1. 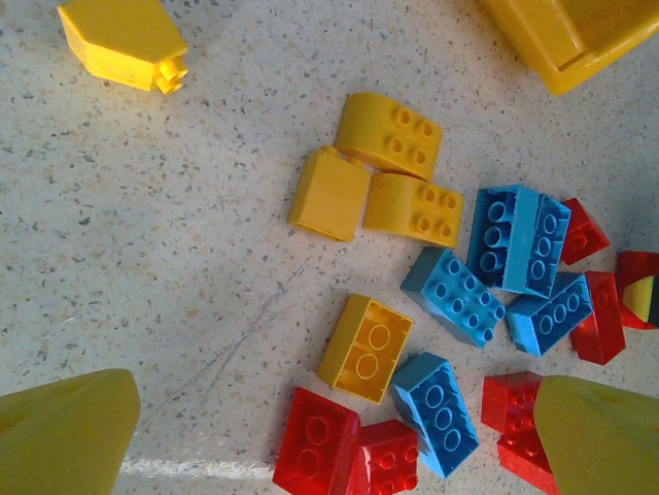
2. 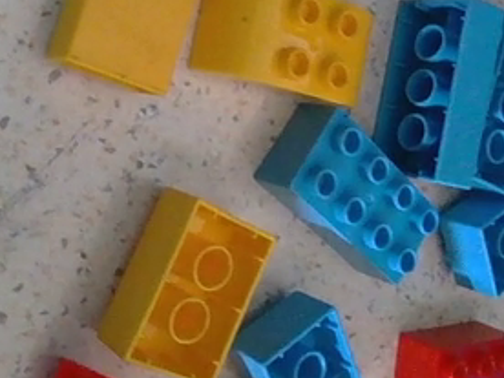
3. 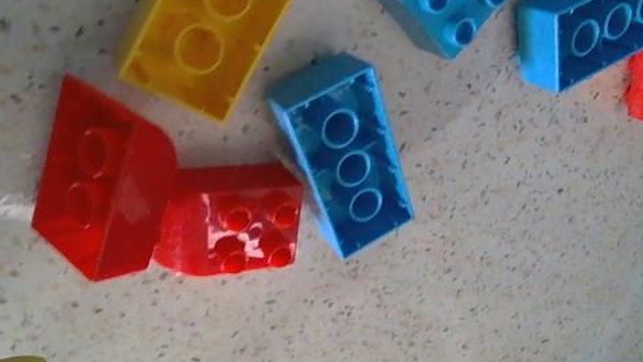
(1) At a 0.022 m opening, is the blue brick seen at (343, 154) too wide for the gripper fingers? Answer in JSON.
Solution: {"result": true}
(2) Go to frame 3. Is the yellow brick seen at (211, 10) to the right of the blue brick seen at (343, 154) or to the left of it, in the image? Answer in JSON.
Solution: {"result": "left"}
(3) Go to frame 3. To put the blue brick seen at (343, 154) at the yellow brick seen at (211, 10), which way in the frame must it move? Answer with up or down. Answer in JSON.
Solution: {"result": "up"}
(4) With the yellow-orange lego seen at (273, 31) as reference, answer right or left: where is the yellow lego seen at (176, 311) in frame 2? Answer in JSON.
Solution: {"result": "left"}
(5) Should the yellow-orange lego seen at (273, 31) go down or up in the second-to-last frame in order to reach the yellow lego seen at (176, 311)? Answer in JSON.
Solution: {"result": "down"}
